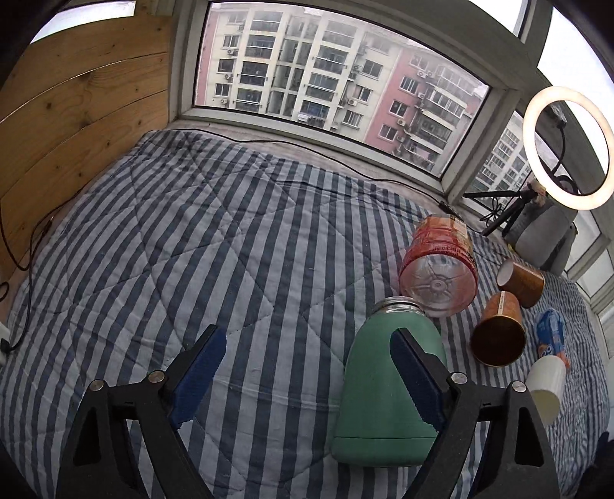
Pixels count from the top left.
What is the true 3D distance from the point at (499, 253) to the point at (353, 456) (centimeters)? Around 49.1cm.
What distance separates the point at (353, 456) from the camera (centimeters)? Around 9.4cm.
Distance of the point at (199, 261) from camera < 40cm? Yes.
